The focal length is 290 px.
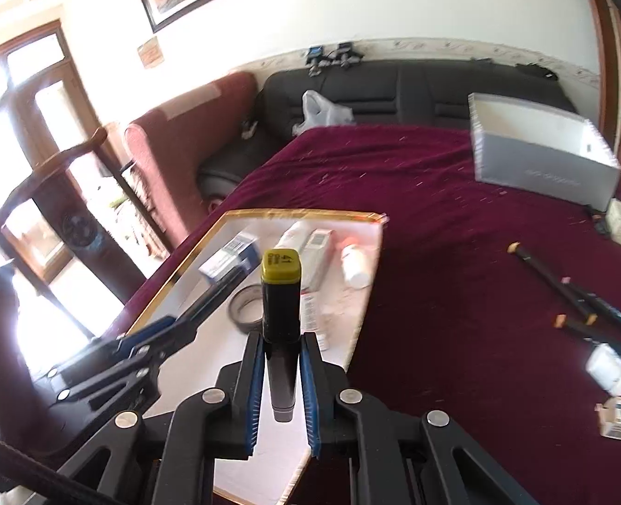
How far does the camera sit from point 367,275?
0.290 metres

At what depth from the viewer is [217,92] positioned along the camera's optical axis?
4.503 ft

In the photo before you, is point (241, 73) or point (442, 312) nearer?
point (442, 312)

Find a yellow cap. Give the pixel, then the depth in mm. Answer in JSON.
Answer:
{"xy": [280, 267], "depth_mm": 99}

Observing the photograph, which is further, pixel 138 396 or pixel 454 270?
pixel 454 270

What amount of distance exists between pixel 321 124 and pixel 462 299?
3.825 ft

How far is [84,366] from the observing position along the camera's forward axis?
0.137 meters

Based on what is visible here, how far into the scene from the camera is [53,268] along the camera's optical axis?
206.6 cm

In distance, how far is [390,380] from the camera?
0.731 feet

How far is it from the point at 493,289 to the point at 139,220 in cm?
175.0

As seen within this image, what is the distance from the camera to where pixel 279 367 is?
110mm

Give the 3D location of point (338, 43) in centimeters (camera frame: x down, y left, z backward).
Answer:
(-122.3, -19.8, -134.6)

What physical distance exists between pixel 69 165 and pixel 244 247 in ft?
1.883

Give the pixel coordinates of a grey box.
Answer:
(539, 164)

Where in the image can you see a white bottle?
[608, 369]

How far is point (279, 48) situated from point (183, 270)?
1.743m

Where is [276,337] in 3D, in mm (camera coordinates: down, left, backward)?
(32, 13, -106)

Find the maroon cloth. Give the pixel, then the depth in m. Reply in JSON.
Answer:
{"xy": [433, 243], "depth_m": 0.336}

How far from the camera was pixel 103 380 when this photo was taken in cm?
11.4

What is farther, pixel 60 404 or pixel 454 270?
pixel 454 270

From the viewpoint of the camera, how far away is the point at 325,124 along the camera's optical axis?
123.1 cm
